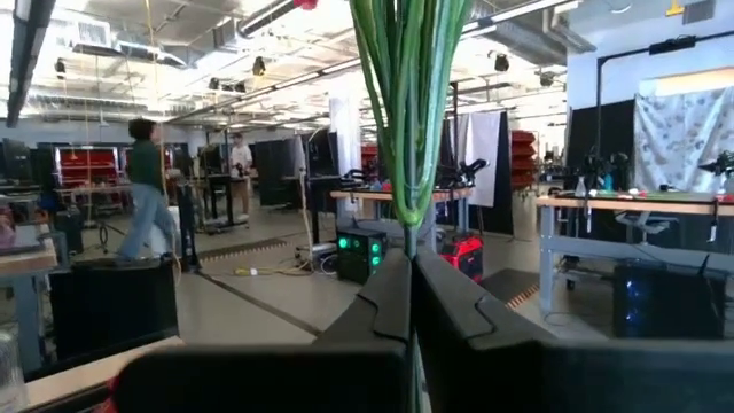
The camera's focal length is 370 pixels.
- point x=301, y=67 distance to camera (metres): 5.17
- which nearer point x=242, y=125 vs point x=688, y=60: point x=688, y=60
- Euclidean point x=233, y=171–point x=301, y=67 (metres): 1.75
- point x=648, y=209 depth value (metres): 1.98
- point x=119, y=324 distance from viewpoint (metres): 2.12
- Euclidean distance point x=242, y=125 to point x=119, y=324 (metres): 3.70
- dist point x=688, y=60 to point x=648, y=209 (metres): 2.53
